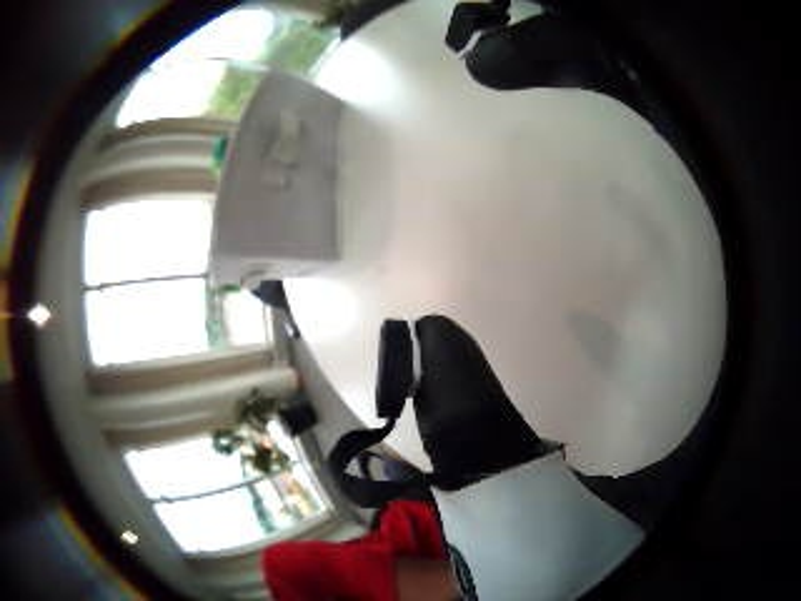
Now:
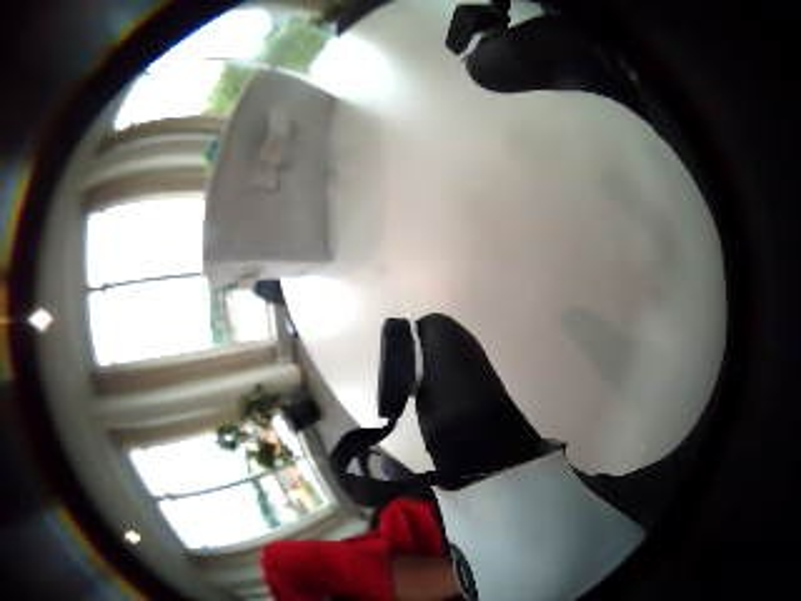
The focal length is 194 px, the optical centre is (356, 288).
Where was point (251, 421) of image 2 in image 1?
[247, 425]
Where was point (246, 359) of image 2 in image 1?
[243, 362]
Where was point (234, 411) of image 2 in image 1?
[230, 415]
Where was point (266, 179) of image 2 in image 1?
[276, 177]
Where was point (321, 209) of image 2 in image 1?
[328, 209]
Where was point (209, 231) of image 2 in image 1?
[218, 226]
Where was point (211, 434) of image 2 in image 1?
[207, 437]
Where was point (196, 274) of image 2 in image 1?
[195, 276]
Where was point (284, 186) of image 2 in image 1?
[293, 185]
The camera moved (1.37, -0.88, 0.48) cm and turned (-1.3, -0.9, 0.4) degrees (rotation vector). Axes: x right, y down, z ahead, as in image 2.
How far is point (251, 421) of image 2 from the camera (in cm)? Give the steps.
Same point in image 1: (247, 425)
Lens distortion: too large to triangulate
Depth by eye ≈ 172.8 cm
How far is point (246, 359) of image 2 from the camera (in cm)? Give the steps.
Same point in image 1: (243, 362)
Lens distortion: too large to triangulate
Depth by eye ≈ 220.1 cm
